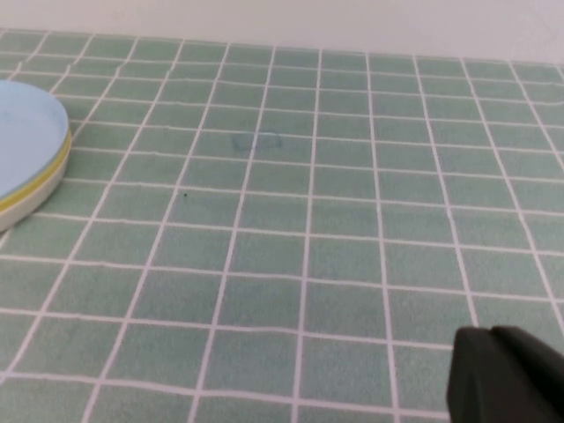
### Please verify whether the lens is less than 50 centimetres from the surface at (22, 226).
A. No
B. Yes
B.

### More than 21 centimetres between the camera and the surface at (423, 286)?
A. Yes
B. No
A.

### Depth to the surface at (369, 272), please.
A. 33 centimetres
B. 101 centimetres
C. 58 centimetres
A.

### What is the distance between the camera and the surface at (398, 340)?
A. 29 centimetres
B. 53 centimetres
A.

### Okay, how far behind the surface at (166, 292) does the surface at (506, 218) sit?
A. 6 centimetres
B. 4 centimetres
A.

